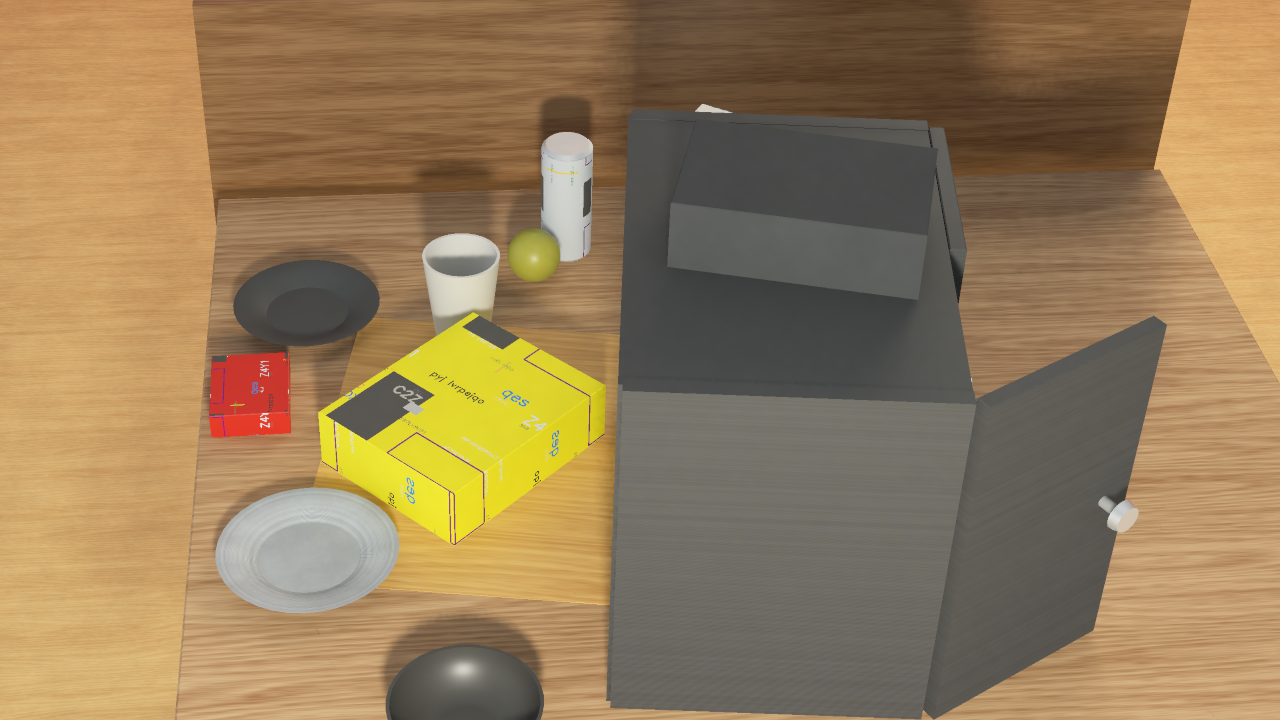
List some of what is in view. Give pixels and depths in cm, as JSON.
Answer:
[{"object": "plate", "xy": [307, 550], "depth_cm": 184.1}, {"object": "box", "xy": [803, 208], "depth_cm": 159.1}]

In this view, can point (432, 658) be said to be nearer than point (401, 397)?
Yes

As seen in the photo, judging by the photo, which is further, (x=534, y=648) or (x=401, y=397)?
(x=401, y=397)

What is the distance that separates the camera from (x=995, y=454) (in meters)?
1.545

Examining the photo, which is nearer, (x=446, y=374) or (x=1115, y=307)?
(x=446, y=374)

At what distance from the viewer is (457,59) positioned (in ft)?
7.384

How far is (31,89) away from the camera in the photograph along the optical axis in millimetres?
3932

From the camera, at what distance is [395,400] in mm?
1917

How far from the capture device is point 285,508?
1.872m

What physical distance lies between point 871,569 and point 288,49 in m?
0.960

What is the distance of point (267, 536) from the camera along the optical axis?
1852mm

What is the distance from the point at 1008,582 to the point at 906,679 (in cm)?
11.5

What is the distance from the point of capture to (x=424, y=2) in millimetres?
2204

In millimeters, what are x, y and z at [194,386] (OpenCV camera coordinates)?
(-697, 41, 3255)

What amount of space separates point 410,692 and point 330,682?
7.7 centimetres

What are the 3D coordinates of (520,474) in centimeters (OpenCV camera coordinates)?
(-10.9, 10.4, 189.3)

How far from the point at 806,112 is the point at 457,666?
2.915 ft

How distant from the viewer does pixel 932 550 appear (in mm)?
1597
